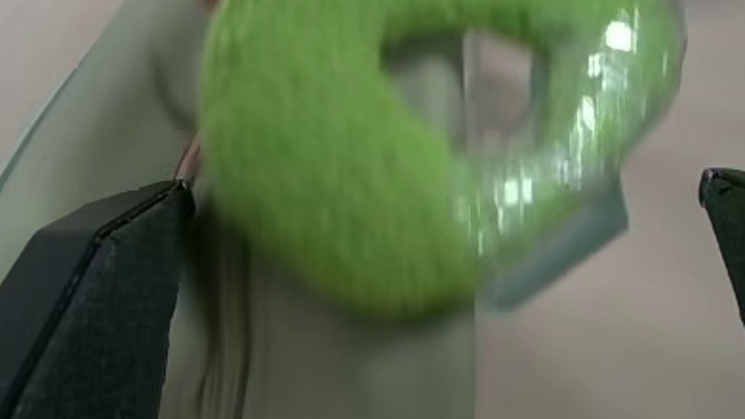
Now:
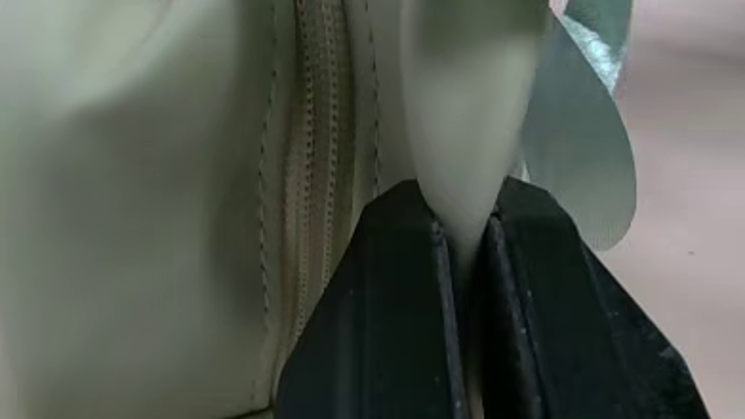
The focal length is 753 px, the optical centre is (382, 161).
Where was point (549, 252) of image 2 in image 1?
on the gripper
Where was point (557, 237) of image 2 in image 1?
on the gripper
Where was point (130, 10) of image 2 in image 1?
out of view
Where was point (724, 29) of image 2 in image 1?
out of view
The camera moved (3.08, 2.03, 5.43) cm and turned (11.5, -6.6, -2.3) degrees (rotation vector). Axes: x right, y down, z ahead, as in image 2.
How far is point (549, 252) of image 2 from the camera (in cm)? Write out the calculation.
In image 1: it moves with the camera, so can't triangulate
Depth by eye ≈ 7.0 cm
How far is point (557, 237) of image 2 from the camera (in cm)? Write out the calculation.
In image 1: it moves with the camera, so can't triangulate
Depth by eye ≈ 7.1 cm
